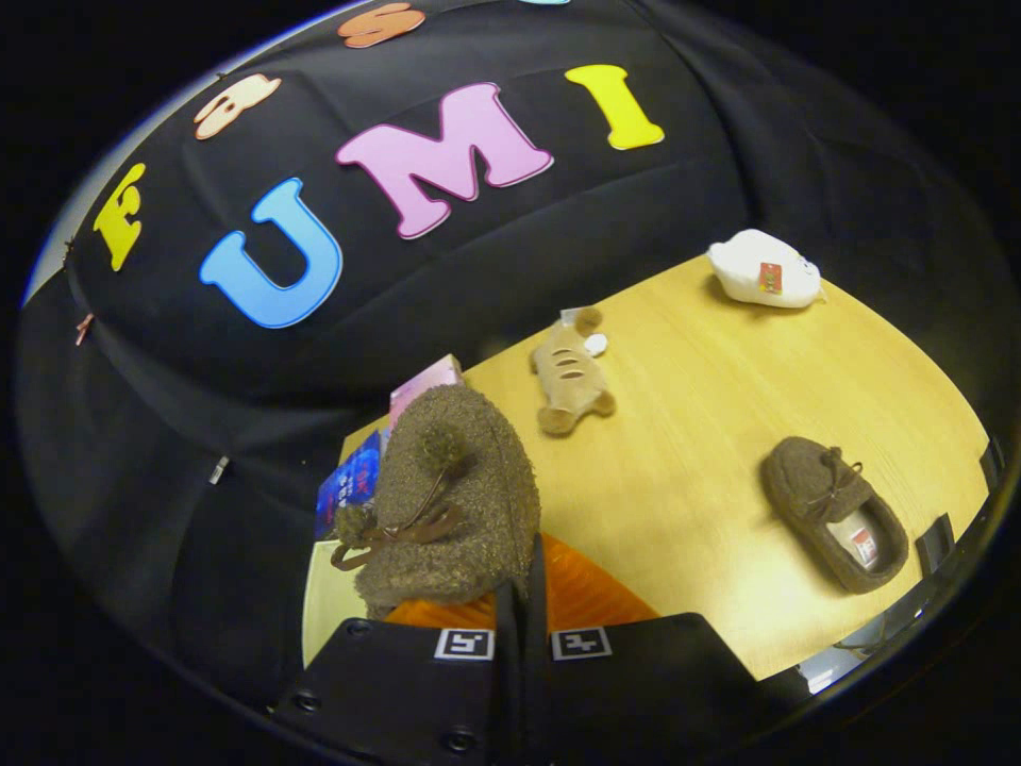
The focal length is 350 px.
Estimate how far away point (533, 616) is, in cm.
7.9
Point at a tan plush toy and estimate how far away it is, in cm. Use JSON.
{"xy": [570, 372], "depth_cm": 51.0}
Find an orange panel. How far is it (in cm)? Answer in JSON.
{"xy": [592, 600], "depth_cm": 8.5}
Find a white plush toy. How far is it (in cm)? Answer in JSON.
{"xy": [765, 270], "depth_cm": 38.3}
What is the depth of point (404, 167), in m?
0.49
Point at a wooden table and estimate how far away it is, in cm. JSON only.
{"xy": [687, 467], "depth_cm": 38.2}
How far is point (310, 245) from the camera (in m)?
0.55
